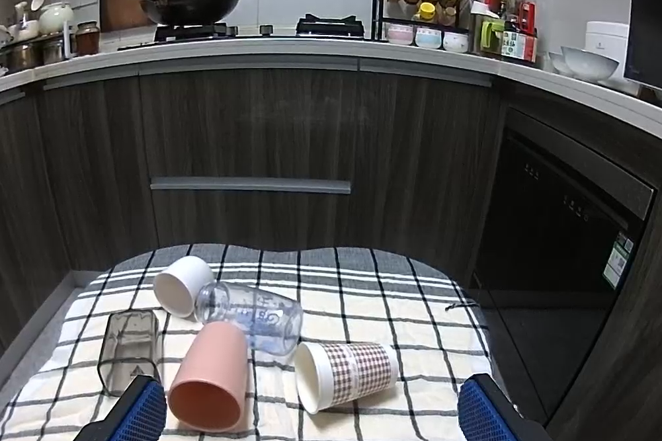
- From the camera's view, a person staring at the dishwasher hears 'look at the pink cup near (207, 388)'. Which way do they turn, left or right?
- Left.
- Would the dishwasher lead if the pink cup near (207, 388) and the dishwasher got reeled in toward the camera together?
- No.
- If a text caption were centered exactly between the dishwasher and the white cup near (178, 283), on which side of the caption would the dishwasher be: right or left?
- Right.
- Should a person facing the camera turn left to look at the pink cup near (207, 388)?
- No.
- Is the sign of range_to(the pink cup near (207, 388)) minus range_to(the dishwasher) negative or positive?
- Negative.
